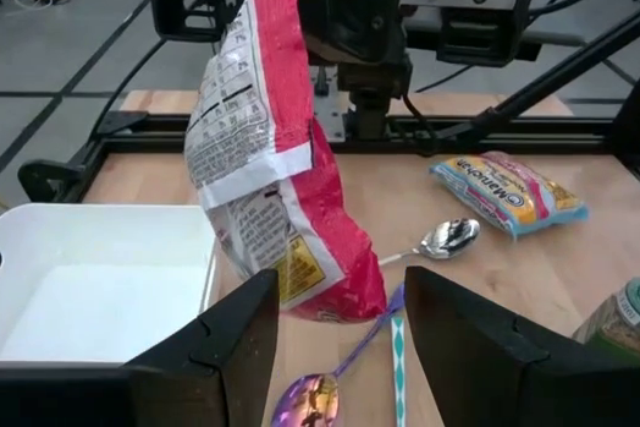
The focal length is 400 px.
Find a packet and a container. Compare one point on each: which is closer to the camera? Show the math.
Packet: at (259, 158), depth ≈ 10.8 cm
Container: at (83, 279), depth ≈ 39.0 cm
Comparison: 10.8 < 39.0
Answer: packet
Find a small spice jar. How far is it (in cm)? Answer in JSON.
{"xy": [636, 327], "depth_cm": 26.0}
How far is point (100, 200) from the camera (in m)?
0.479
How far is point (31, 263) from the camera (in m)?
0.372
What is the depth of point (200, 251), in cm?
38.7
